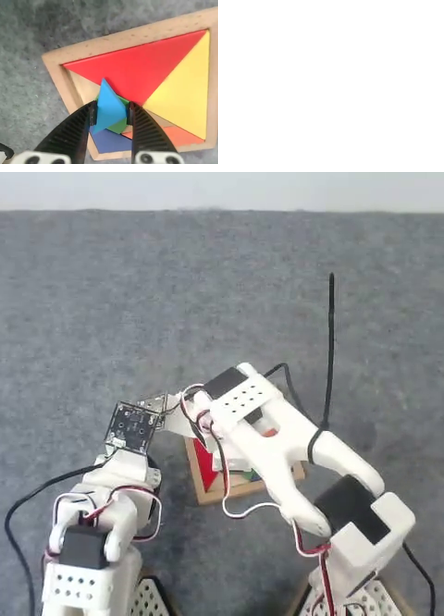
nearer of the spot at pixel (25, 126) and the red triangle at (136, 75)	The red triangle at (136, 75)
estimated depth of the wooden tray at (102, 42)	10.4 cm
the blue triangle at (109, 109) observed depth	11.8 cm
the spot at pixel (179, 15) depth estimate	10.1 cm
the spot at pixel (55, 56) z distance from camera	11.2 cm
